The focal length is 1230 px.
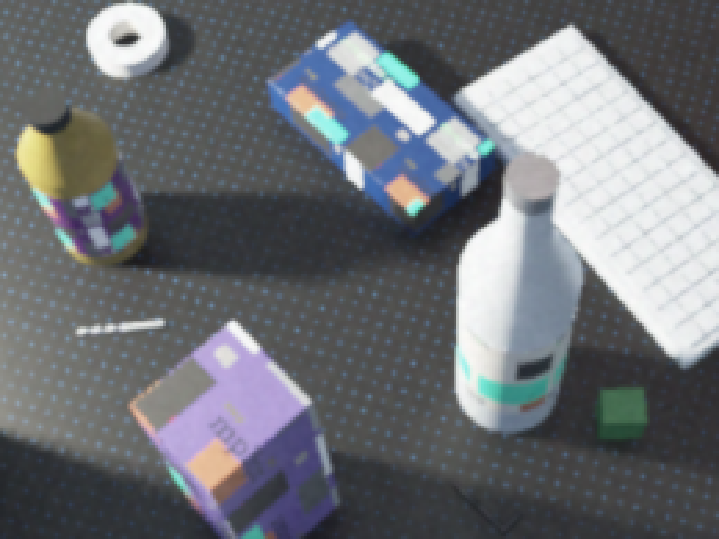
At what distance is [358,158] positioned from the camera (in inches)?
38.47

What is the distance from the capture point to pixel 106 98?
1065mm

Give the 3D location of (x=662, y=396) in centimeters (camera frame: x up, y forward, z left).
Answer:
(-9.6, 90.9, -22.9)

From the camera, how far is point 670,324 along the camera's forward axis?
0.917 metres

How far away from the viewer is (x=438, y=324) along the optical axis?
0.948 metres

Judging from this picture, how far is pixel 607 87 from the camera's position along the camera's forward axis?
40.17 inches

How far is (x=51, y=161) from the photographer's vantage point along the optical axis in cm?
87.4

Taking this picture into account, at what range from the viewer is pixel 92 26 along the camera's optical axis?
1077 mm

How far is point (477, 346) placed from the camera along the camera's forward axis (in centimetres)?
79.3

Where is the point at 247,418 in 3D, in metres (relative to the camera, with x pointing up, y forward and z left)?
(-0.085, 0.708, 0.063)

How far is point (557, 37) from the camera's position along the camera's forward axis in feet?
3.447
